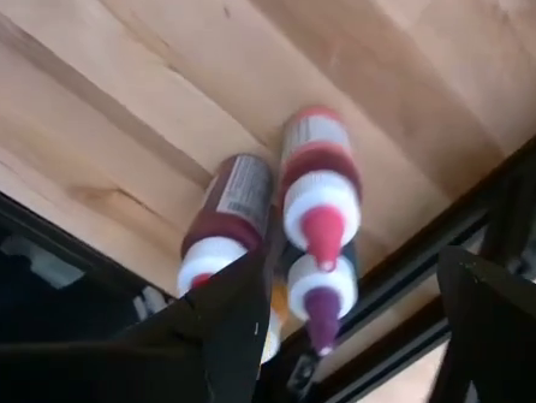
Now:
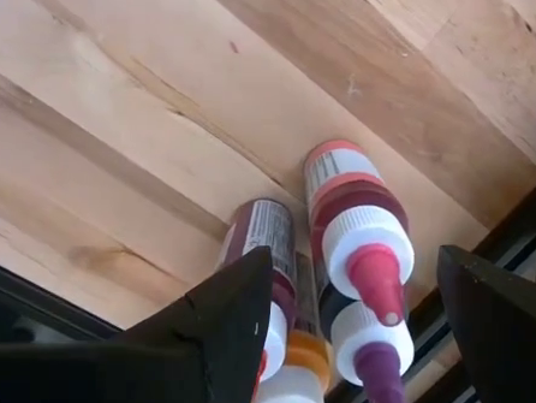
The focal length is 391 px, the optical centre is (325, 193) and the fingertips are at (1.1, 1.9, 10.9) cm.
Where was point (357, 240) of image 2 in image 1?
[313, 200]
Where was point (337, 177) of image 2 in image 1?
[306, 143]
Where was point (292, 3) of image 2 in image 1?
out of view
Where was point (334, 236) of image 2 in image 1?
[295, 195]
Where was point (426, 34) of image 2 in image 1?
[409, 13]
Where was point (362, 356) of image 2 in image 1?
[310, 297]
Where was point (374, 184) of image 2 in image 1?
[336, 153]
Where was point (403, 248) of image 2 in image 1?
[351, 210]
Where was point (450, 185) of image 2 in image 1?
[418, 157]
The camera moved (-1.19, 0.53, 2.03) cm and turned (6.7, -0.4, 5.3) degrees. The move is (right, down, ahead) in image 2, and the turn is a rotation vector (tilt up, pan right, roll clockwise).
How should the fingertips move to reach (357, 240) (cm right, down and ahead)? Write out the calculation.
Match in image 1: (313, 200)
Lens distortion: small
Without the rotation = (313, 200) rotated by (-6.7, 0.4, -5.3) degrees = (318, 247)
Parallax in x = 318 - 357 = -39 px
Pixels from centre = 318 - 325 = -7 px
Depth = (focal length × move right - pixels from centre × move ahead) / parallax = (391 × (-1.19) - (-7) × 2.03) / (-39) = (-465.29 - (-14.21)) / (-39) = -451.08 / (-39) = 11.6 cm
Right of the camera = (x - centre x) × depth / focal length = (357 - 325) × 11.6 / 391 = 0.9 cm
Down from the camera = (y - centre y) × depth / focal length = (240 - 193) × 11.6 / 391 = 1.4 cm
Offset = (right, down, depth) - fingertips = (0.9, 1.4, 11.6) - (1.1, 1.9, 10.9) = (-0.2, -0.5, 0.7) cm
Would the fingertips close on that exact spot? maybe
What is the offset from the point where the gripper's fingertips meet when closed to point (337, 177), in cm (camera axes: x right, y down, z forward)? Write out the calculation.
Match in image 1: (306, 143)
Lens distortion: small
Without the rotation = (306, 143) rotated by (-6.7, 0.4, -5.3) degrees = (306, 191)
Parallax in x = 306 - 337 = -31 px
Pixels from centre = 306 - 325 = -19 px
Depth = (focal length × move right - pixels from centre × move ahead) / parallax = (391 × (-1.19) - (-19) × 2.03) / (-31) = (-465.29 - (-38.57)) / (-31) = -426.72 / (-31) = 13.8 cm
Right of the camera = (x - centre x) × depth / focal length = (337 - 325) × 13.8 / 391 = 0.4 cm
Down from the camera = (y - centre y) × depth / focal length = (177 - 193) × 13.8 / 391 = -0.6 cm
Offset = (right, down, depth) - fingertips = (0.4, -0.6, 13.8) - (1.1, 1.9, 10.9) = (-0.7, -2.5, 2.9) cm
Would the fingertips close on that exact spot? no
